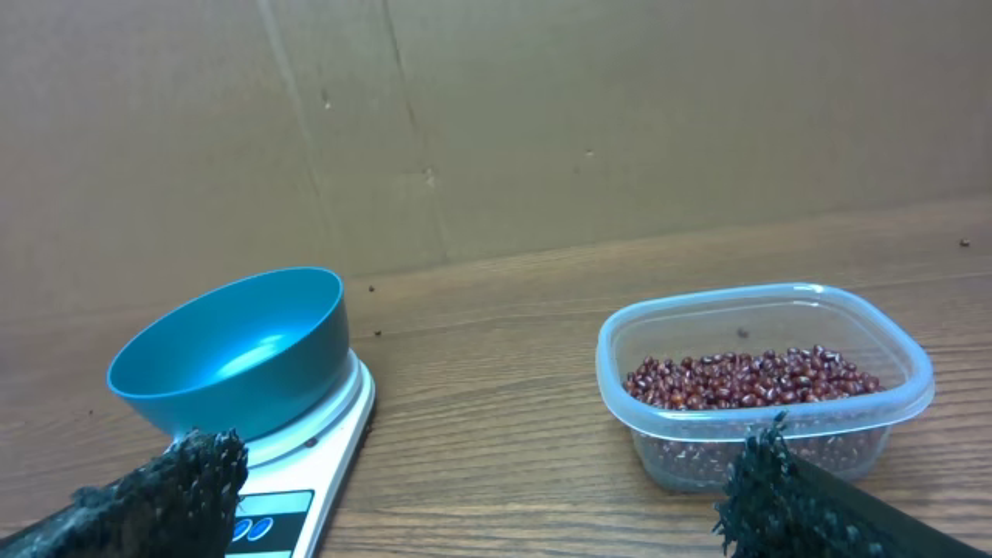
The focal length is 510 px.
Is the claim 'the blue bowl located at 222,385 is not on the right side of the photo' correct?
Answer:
yes
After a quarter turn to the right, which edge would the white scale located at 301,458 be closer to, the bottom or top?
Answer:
top
